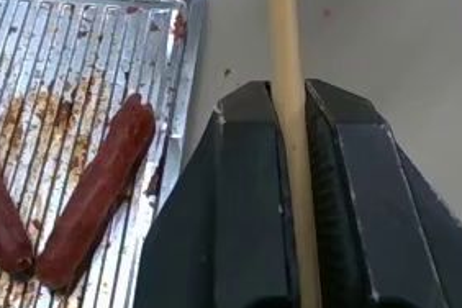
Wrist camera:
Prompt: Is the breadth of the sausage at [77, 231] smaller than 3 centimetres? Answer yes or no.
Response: yes

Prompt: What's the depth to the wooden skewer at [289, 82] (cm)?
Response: approx. 9 centimetres

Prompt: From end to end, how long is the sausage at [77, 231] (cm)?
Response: approx. 9 centimetres

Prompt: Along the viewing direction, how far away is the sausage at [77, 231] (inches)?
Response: approx. 10 inches

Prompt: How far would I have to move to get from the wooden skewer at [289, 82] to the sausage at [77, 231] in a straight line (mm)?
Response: approx. 193 millimetres

